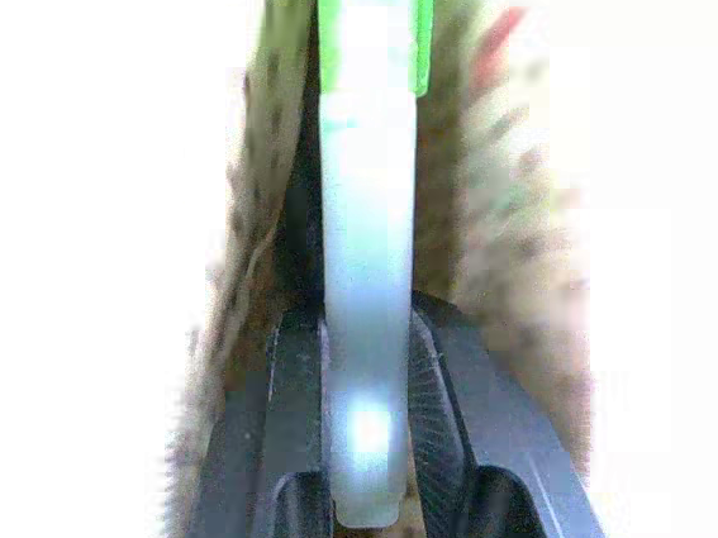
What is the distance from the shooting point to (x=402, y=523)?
0.323ft

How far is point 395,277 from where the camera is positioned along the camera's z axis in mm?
79

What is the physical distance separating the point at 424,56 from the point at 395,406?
0.056m

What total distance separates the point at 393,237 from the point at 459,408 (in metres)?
0.027

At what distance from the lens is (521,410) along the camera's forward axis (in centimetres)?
6.4

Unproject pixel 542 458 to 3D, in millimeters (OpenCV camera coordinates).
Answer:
(22, 23, 60)

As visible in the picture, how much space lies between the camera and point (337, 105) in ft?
0.232

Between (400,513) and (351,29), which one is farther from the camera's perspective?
(400,513)

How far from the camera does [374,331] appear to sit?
0.081m

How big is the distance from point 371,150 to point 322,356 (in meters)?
0.031

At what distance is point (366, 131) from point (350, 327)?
31mm

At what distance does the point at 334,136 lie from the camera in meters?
0.072

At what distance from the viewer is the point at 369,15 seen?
0.220 ft

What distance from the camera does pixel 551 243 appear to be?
0.075 metres

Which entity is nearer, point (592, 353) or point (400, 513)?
point (592, 353)

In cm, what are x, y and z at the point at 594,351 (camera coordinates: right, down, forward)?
(3.3, 1.1, 7.0)

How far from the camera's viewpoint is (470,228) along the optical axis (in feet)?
0.293

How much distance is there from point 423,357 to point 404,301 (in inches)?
0.40

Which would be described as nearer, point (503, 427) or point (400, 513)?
point (503, 427)

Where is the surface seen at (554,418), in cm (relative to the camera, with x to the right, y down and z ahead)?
(2.8, 2.2, 7.3)
